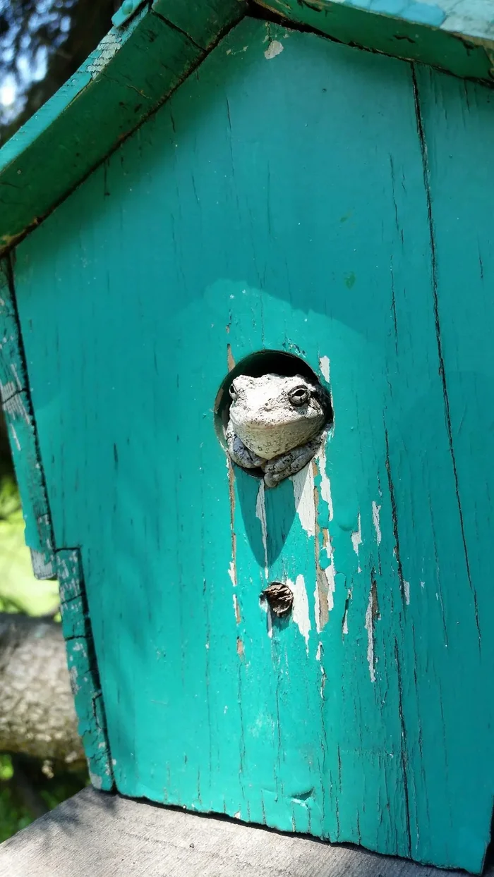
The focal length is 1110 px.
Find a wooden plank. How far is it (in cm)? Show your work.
Pixel: (84, 668)
Opposite edges: (65, 549), (104, 789)
Size in pixels = sqrt((104 - 65)**2 + (789 - 549)**2) = 243 px
Real size ~ 7.3 cm
Distance from the camera = focal length * real size / size in pixels = 1110 * 7.3 / 243 = 33.3 cm
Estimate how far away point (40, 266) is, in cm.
32.6
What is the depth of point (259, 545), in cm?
29.1
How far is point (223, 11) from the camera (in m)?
0.28
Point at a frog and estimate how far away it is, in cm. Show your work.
Pixel: (276, 424)
Opposite edges: (266, 486), (291, 376)
Size in pixels = sqrt((291 - 266)**2 + (486 - 376)**2) = 113 px
Real size ~ 2.9 cm
Distance from the camera = focal length * real size / size in pixels = 1110 * 2.9 / 113 = 28.5 cm
